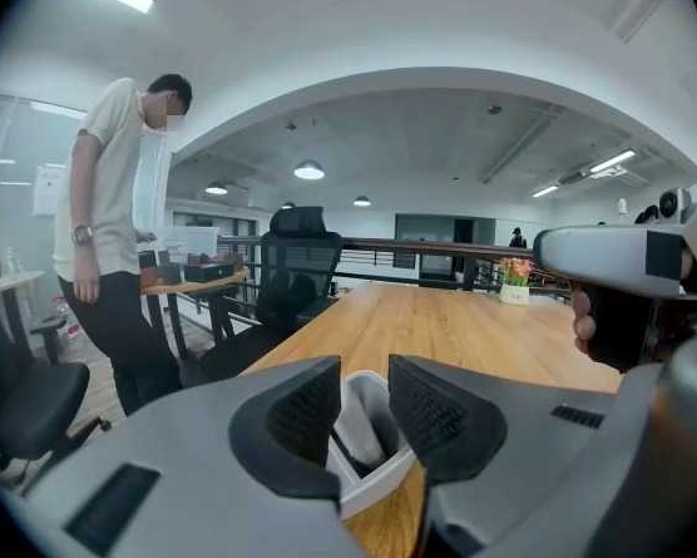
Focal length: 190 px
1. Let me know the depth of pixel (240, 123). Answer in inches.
58.5in
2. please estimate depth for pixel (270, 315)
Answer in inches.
41.5in
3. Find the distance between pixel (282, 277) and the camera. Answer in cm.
106.3cm
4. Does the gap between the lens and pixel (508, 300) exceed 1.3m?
No
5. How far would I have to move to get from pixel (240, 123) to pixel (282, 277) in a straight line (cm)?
180.9cm
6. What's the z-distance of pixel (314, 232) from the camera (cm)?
99.6cm
